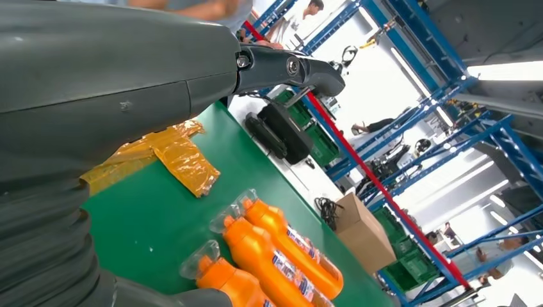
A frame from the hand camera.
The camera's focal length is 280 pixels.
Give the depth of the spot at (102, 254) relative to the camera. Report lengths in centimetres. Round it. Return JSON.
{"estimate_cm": 32}

